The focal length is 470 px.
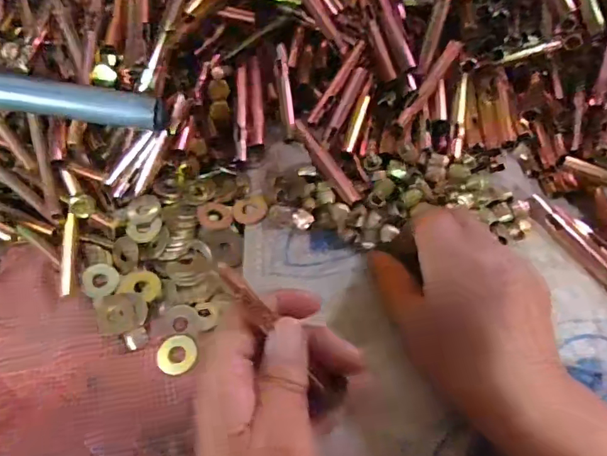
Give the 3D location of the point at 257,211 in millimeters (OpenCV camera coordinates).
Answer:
(-34, -11, 333)

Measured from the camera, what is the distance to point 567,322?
11.84 inches

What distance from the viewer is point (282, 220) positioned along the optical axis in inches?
12.73

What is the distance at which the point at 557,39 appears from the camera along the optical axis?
398 millimetres

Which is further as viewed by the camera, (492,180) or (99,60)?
(492,180)

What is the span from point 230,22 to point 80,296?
246mm

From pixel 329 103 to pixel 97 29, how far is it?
0.179 m

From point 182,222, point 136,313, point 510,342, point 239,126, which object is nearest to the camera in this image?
point 510,342

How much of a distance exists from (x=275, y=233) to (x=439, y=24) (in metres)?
0.203

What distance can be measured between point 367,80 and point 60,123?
9.26 inches

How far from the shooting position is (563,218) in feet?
1.100

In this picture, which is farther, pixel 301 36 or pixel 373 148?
pixel 301 36

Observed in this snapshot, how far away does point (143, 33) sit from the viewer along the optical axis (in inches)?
12.40

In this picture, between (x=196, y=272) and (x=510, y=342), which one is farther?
(x=196, y=272)

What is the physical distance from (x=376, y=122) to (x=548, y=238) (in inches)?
5.53

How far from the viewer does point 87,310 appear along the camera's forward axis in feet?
0.950

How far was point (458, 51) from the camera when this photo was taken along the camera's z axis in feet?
1.221

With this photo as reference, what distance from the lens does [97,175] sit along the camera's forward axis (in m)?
0.336

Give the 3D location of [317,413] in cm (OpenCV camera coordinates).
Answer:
(0.6, 9.6, 24.3)

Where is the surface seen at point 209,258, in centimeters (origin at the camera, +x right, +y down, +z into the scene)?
(-6.4, 2.1, 30.9)

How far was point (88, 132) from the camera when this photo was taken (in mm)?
336

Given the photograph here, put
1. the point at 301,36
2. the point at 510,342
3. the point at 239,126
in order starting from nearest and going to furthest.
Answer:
the point at 510,342
the point at 239,126
the point at 301,36

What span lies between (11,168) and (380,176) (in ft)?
0.917
